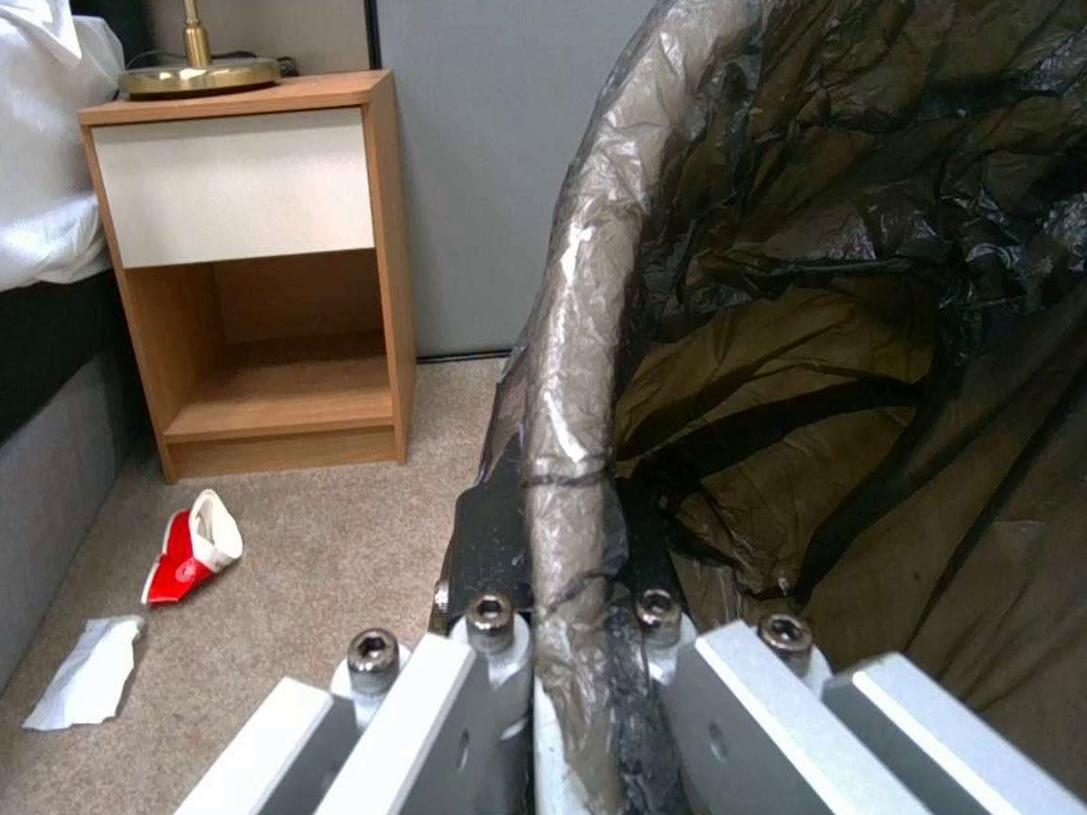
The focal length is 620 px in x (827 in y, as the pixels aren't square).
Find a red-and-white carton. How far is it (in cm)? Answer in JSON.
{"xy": [193, 549], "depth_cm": 83.1}
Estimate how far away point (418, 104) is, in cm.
109.7
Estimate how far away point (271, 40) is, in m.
1.053
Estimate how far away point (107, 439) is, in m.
0.932
